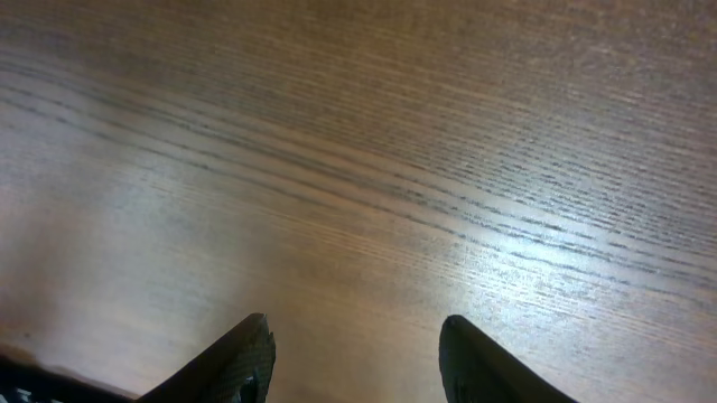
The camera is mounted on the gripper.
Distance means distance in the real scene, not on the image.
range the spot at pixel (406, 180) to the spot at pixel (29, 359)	445 mm
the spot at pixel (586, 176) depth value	150 mm
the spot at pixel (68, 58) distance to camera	171 mm
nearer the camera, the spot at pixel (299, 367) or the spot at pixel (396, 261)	The spot at pixel (396, 261)
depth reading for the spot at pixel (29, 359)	369 mm
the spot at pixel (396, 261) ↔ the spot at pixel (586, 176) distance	97 mm
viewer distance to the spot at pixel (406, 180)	168 mm
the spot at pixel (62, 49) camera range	170 mm
